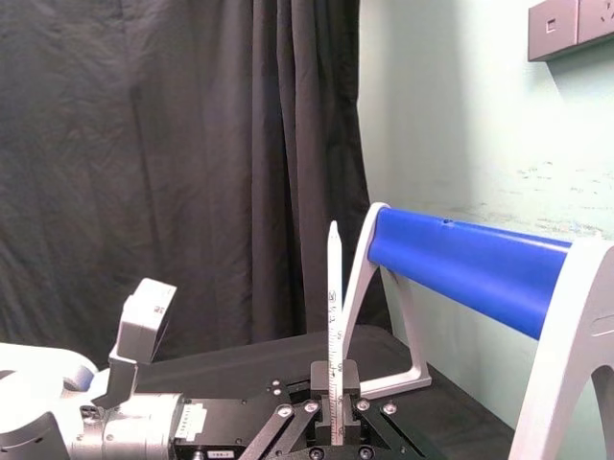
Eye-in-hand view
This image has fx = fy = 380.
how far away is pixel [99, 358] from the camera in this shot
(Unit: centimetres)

125.6

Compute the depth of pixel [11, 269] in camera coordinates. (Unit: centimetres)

122.0

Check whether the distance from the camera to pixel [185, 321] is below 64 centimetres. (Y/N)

N

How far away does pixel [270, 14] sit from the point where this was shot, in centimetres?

94.4

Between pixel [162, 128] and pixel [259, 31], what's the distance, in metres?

0.403

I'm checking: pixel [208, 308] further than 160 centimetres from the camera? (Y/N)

N

